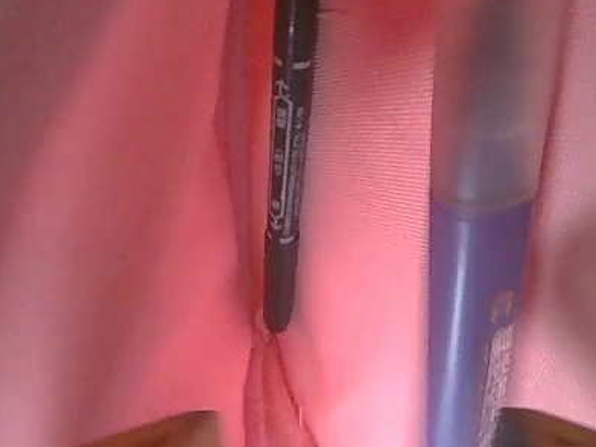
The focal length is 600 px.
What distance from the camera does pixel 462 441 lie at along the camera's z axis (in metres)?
0.110

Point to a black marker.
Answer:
(288,120)

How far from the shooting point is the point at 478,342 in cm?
10.1

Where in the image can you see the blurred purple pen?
(475, 320)

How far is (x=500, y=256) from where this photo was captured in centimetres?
9.5

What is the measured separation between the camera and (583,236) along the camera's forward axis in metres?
0.088

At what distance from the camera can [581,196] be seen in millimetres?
86

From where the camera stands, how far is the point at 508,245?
9.4cm

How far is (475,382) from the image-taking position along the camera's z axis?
0.104m
